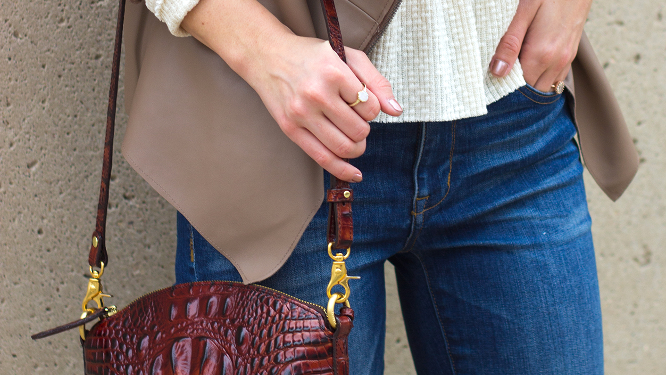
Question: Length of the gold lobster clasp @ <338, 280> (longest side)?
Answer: 6.4 centimeters

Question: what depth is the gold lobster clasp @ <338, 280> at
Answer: 95.0 centimeters

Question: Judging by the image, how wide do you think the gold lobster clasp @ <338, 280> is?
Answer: 2.4 centimeters

